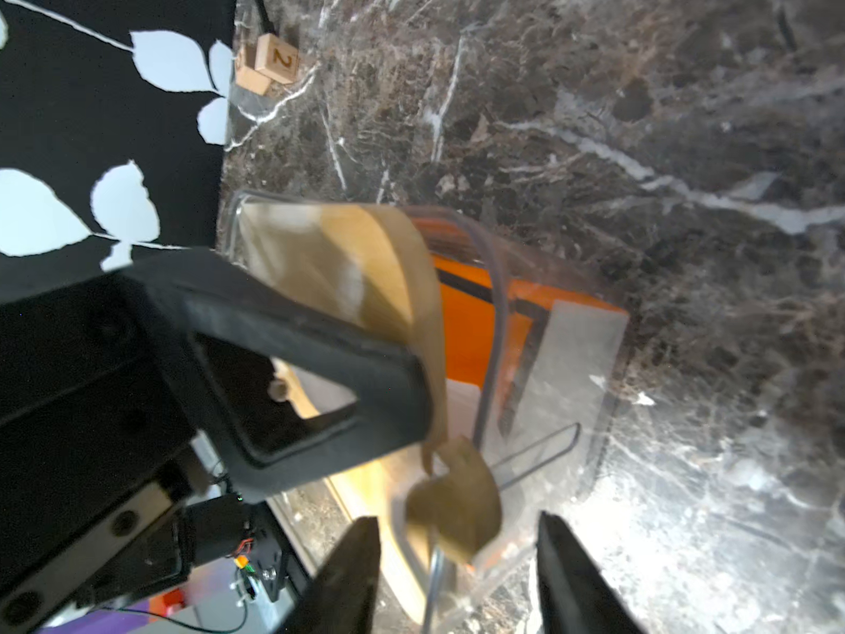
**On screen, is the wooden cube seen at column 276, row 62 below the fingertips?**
no

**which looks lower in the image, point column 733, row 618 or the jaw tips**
point column 733, row 618

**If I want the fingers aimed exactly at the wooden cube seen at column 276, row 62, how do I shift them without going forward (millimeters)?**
left 184; up 150

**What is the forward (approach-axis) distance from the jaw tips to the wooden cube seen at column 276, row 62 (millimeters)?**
371

